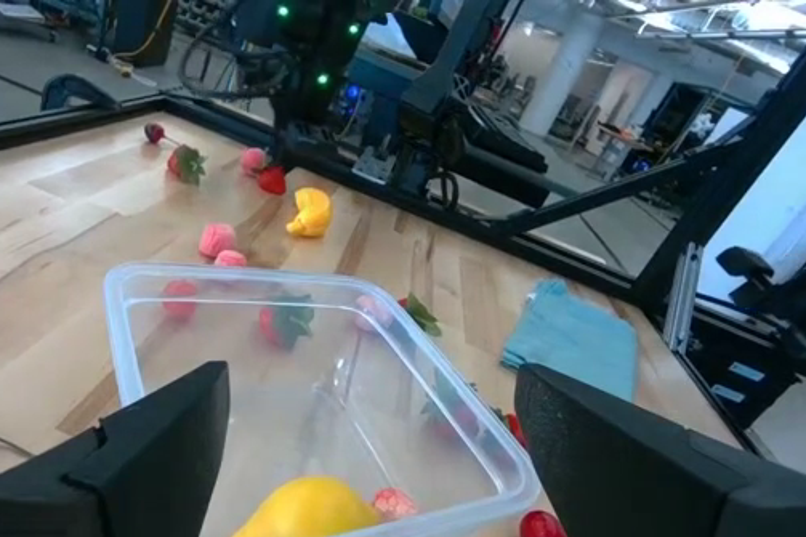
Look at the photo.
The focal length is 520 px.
1. Guess how far the small pink fruit at (393, 502) is from the lens.
A. 11.7 cm
B. 55.2 cm
C. 25.4 cm
D. 120.0 cm
C. 25.4 cm
2. Do you need to move left to be aligned with the small pink fruit at (393, 502)?
A. Yes
B. No
B. No
3. Which way in the onboard image, up or down, gets the tool pointing at the small pink fruit at (393, 502)?
A. up
B. down
B. down
